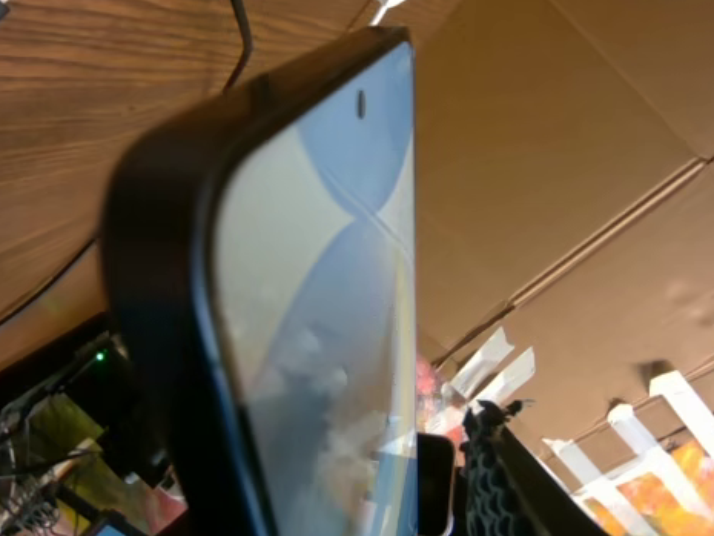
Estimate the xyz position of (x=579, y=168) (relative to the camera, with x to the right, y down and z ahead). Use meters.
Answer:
(0.373, -0.167, 0.823)

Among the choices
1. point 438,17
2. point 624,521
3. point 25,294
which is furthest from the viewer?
point 624,521

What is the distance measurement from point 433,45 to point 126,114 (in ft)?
2.144

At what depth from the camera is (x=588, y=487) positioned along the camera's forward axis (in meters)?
1.072

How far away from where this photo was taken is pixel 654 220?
0.821m

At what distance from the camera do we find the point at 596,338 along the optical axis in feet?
3.057

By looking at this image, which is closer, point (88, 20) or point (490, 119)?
point (88, 20)

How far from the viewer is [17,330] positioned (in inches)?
15.44

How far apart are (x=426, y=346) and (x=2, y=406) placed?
76.5cm

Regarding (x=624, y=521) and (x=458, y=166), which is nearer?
(x=458, y=166)

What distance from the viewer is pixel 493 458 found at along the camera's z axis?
7.4 cm

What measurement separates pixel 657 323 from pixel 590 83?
1.455 ft

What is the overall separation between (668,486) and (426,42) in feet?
3.266

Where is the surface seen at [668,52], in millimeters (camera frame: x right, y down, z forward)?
(463, -319, 725)

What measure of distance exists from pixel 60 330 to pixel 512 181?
0.706 meters

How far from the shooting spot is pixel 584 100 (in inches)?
30.81

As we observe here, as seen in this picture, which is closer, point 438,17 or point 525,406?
point 438,17

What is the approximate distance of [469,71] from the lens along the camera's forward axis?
815 millimetres

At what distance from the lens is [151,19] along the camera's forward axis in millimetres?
235

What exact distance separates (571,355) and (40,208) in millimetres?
926

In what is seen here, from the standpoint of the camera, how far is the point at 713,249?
0.809 metres

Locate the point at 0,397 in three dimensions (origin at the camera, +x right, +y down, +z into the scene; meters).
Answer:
(-0.304, 0.110, 0.429)

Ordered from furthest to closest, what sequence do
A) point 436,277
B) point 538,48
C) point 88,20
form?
point 436,277
point 538,48
point 88,20
